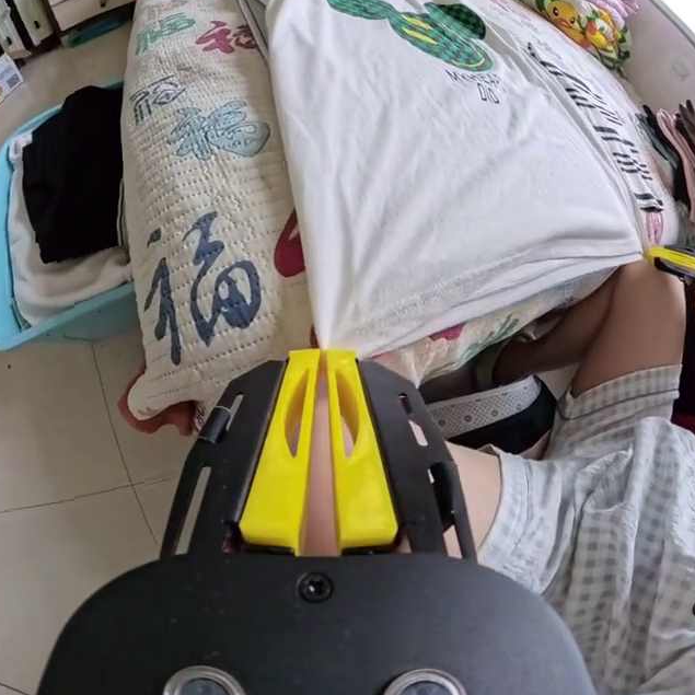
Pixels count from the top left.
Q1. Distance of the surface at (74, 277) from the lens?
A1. approx. 39 centimeters

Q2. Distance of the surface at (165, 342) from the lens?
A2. approx. 21 centimeters

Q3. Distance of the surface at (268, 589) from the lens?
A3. approx. 4 centimeters

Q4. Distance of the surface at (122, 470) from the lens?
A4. approx. 60 centimeters

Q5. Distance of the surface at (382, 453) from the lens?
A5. approx. 8 centimeters

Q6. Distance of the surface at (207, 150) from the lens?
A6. approx. 22 centimeters

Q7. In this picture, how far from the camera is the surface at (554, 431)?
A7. approx. 48 centimeters

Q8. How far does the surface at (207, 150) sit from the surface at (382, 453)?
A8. approx. 28 centimeters

